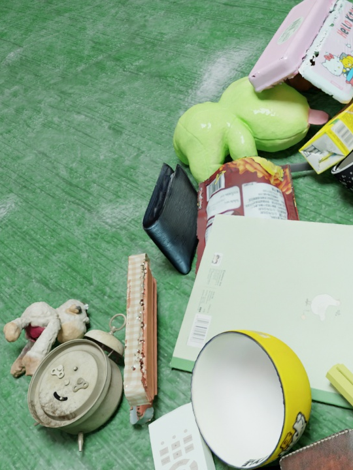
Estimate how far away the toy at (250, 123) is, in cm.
81.1
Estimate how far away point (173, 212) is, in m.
0.715
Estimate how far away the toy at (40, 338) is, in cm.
69.0
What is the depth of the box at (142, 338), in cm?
63.6
